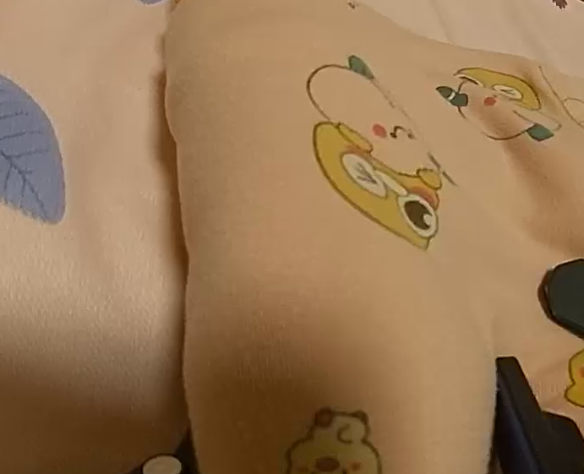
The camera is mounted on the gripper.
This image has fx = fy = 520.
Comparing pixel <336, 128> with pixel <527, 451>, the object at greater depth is pixel <336, 128>.
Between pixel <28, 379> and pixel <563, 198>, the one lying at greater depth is pixel <563, 198>.
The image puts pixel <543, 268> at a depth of 5.0 inches.
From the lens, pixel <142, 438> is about 3.7 inches away.
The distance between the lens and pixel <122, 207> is 4.5 inches.
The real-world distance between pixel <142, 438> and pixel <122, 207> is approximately 2.0 inches.
